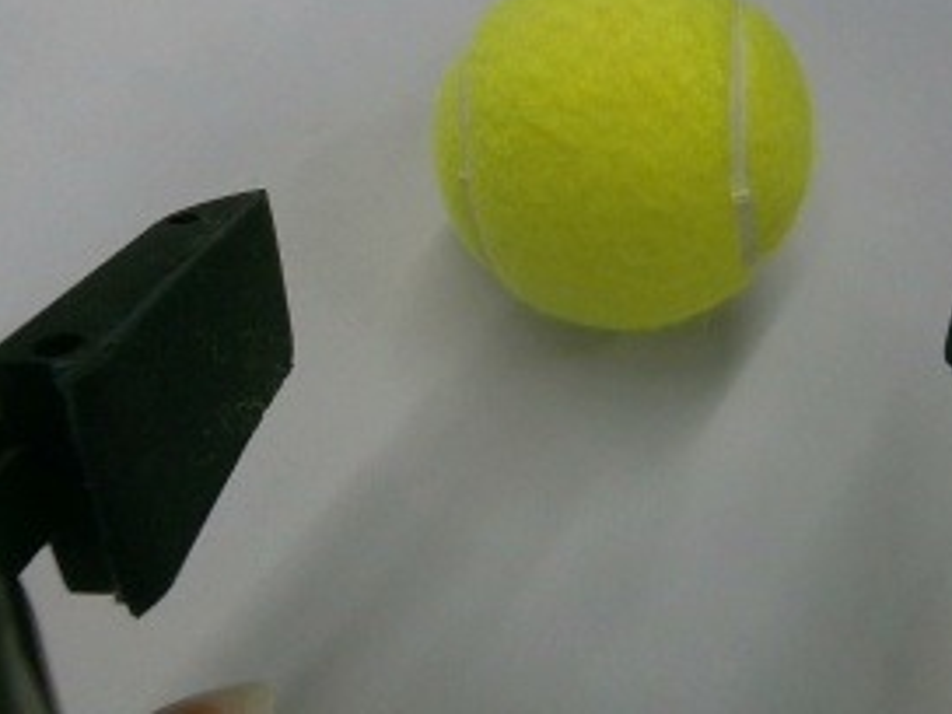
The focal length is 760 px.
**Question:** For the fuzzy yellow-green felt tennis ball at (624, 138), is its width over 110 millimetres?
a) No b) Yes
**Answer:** a)

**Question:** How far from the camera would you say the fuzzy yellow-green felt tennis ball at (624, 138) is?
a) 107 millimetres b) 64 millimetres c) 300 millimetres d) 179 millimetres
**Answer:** a)

